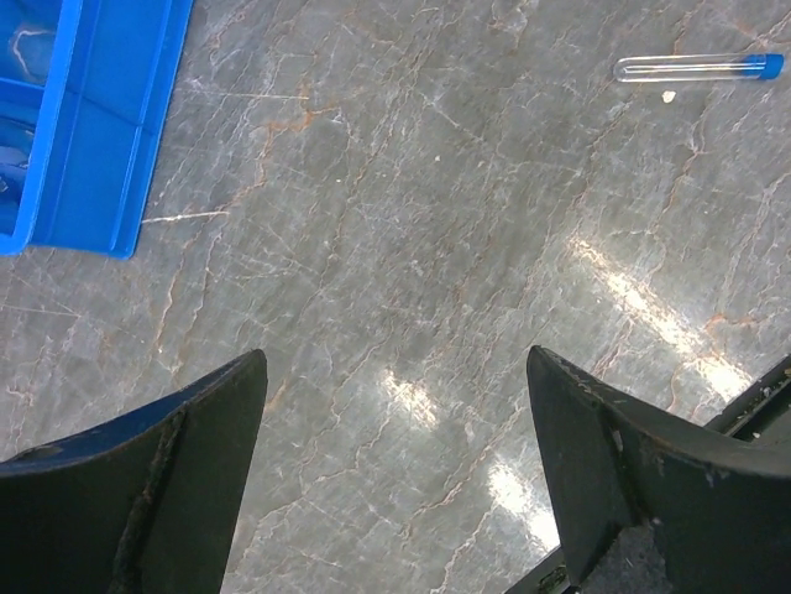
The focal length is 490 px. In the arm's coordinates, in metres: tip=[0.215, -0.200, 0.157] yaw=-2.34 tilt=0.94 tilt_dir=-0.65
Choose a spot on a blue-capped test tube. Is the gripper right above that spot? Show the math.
Blue-capped test tube: at (718, 67)
Going straight down, the gripper lands at: (439, 341)
Offset right in the picture ≈ 0.161 m
Offset up in the picture ≈ 0.154 m
Picture right, in the arm's axes = (cos(yaw), sin(yaw)) = (cos(-2.34), sin(-2.34)) = (-0.696, -0.718)
Picture up, in the arm's axes = (-sin(yaw), cos(yaw)) = (0.718, -0.696)
Move = offset right · picture right + offset up · picture up = 0.161 · (-0.696, -0.718) + 0.154 · (0.718, -0.696) = (-0.001, -0.223) m
Goal = tip + move = (0.215, -0.200) + (-0.001, -0.223) = (0.214, -0.423) m
Distance to move = √((-0.001)² + (-0.223)²) = 0.223 m
Lined up (within 0.02 m)? 0.223 ≥ 0.02, so no
